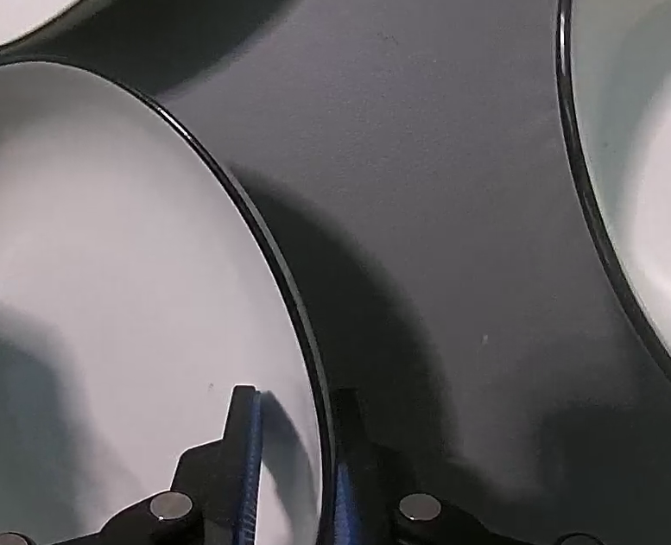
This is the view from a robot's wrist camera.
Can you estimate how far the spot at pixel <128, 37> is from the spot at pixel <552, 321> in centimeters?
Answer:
14.7 cm
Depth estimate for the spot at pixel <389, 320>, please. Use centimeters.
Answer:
13.5 cm
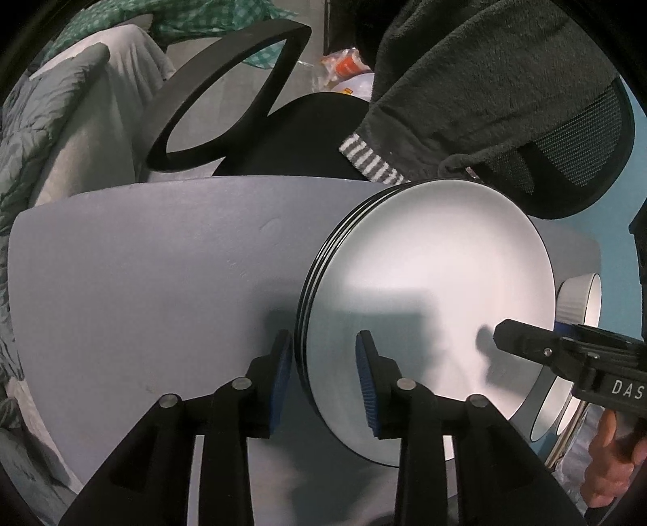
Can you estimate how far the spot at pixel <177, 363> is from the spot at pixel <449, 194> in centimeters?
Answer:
19.1 cm
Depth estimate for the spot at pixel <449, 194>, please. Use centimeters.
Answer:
11.7 cm
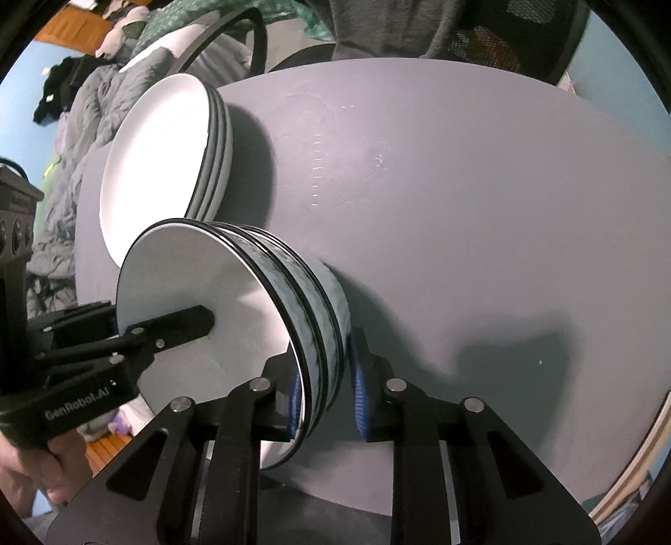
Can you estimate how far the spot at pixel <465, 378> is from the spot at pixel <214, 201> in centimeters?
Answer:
19.2 cm
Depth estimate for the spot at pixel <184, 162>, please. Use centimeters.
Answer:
18.5 cm
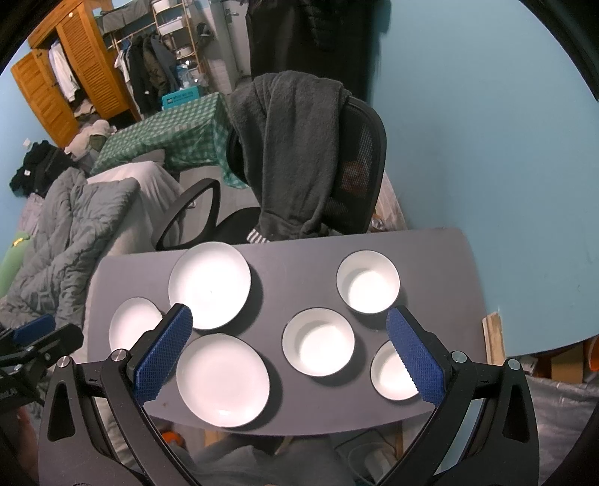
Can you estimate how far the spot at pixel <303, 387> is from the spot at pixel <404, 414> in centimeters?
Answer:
19.7 cm
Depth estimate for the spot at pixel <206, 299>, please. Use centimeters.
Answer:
41.5 cm
